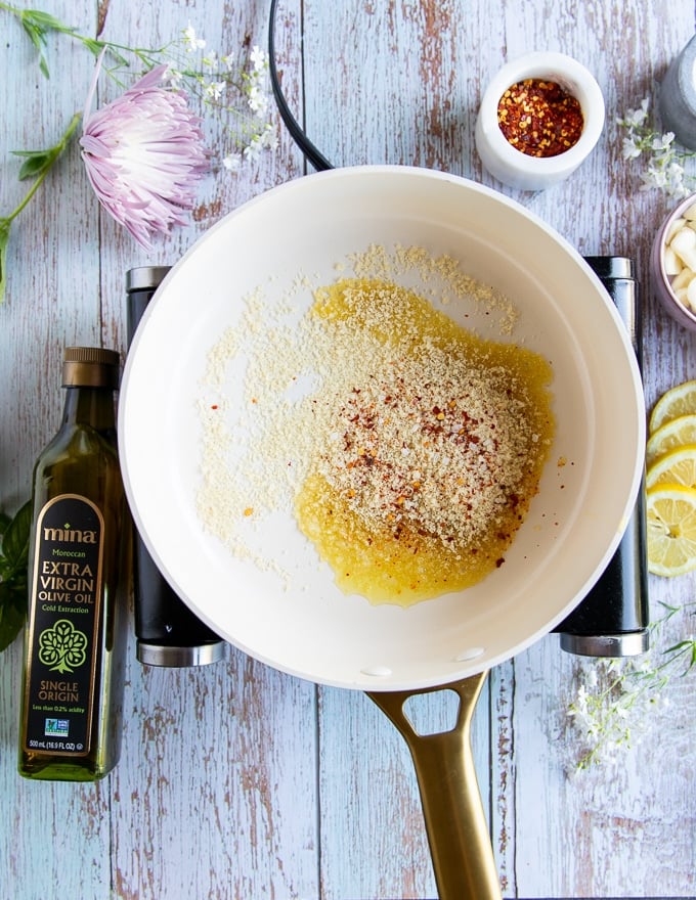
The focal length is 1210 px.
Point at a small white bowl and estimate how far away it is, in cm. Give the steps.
Location: (516, 159)
Edges: (503, 182), (574, 59)
Apparent span = √((574 − 503)² + (182 − 59)²) = 142 px
Physical span ≈ 7.9 cm
Distance from the camera = focal length × physical span ÷ apparent span = 1210 × 7.9 ÷ 142 = 67.3 cm
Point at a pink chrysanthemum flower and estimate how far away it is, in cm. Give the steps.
Location: (145, 156)
Edges: (137, 83), (149, 249)
Apparent span = √((149 − 137)² + (249 − 83)²) = 166 px
Physical span ≈ 9.3 cm
Distance from the camera = focal length × physical span ÷ apparent span = 1210 × 9.3 ÷ 166 = 67.8 cm
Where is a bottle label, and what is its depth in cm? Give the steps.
Location: (62, 627)
Edges: (56, 754), (71, 494)
Apparent span = √((71 − 56)² + (754 − 494)²) = 260 px
Physical span ≈ 14.2 cm
Distance from the camera = focal length × physical span ÷ apparent span = 1210 × 14.2 ÷ 260 = 66.1 cm
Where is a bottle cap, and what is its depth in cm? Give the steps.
Location: (90, 367)
Edges: (62, 365), (118, 369)
Apparent span = √((118 − 62)² + (369 − 365)²) = 56 px
Physical span ≈ 3.0 cm
Distance from the camera = focal length × physical span ÷ apparent span = 1210 × 3.0 ÷ 56 = 64.8 cm
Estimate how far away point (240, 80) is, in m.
0.710
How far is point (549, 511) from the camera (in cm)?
67.9
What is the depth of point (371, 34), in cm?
71.3
